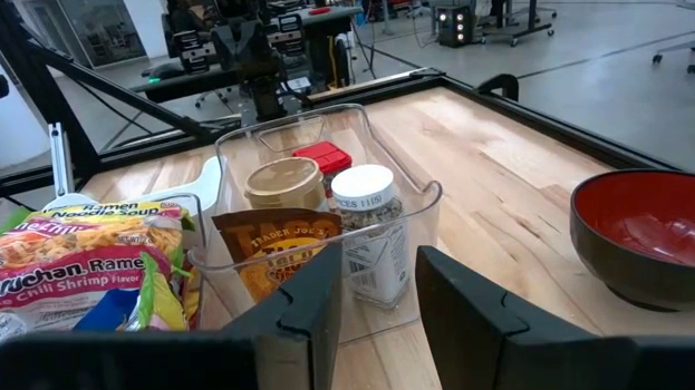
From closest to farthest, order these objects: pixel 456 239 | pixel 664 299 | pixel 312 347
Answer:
pixel 312 347 < pixel 664 299 < pixel 456 239

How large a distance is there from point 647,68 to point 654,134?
135.6 centimetres

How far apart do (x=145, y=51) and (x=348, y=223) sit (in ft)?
18.29

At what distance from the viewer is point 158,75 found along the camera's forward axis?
111.4 cm

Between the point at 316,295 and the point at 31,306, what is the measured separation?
213mm

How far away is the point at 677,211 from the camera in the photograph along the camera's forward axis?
269 millimetres

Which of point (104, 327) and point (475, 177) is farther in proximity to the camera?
point (475, 177)

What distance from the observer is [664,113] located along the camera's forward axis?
2.38 metres

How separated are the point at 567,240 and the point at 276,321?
344 millimetres

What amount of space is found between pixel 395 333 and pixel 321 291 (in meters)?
0.22

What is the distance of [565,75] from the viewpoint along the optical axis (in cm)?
327.5

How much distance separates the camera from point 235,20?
0.52 meters

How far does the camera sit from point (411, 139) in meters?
0.58

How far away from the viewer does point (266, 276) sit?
8.91 inches

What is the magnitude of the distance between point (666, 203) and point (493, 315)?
0.998ft

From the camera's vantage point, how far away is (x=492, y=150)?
0.50 metres

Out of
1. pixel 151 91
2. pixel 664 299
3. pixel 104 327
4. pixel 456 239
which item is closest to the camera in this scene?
pixel 104 327

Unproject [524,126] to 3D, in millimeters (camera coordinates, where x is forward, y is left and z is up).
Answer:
(546, -267, 103)

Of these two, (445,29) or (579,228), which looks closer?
(579,228)

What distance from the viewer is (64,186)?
2.013 ft

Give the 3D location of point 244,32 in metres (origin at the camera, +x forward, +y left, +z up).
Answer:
(0.495, 0.140, 0.221)

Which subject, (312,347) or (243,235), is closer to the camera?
(312,347)

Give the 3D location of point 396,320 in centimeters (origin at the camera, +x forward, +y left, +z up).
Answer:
(28.2, -3.8, -9.8)
